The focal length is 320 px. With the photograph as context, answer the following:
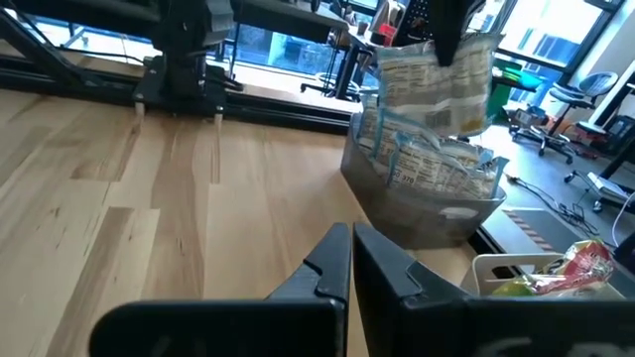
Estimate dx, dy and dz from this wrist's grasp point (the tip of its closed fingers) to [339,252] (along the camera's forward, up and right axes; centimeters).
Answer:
(-3.0, 0.1, -0.7)

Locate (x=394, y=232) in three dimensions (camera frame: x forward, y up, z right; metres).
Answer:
(0.376, -0.062, 0.082)

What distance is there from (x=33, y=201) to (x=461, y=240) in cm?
44.1

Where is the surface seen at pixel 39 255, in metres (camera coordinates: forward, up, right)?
(0.243, -0.058, -0.218)

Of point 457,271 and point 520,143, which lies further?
point 520,143

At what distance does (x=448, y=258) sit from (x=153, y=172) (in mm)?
354

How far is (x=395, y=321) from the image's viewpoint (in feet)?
0.20

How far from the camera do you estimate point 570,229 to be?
2.40m

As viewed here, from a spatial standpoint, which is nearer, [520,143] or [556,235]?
[556,235]

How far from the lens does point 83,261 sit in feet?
0.82

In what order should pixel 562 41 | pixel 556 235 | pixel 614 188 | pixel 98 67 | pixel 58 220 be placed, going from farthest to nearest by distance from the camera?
pixel 562 41, pixel 614 188, pixel 556 235, pixel 98 67, pixel 58 220

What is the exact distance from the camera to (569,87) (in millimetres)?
4121

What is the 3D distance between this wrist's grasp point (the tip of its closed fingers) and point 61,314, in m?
0.23

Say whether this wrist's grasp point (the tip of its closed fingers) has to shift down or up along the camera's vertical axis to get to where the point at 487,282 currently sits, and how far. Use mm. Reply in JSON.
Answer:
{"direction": "down", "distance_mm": 63}

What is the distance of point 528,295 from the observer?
0.20 meters

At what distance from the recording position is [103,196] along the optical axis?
310mm

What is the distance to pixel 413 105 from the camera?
1.230 feet

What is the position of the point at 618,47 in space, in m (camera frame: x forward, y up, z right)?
(4.065, 1.682, 3.748)

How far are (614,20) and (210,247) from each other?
5806 mm

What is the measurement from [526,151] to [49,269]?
4.37m

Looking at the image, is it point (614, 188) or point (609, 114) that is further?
point (609, 114)

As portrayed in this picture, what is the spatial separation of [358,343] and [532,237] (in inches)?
92.78

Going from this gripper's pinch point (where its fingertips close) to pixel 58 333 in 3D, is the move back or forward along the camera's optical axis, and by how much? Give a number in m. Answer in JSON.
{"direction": "forward", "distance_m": 0.095}

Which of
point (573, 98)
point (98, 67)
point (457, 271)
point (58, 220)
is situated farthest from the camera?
point (573, 98)

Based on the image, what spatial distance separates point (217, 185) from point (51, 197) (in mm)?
151

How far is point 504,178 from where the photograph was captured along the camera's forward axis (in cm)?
290.9

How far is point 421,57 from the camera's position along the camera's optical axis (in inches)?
14.09
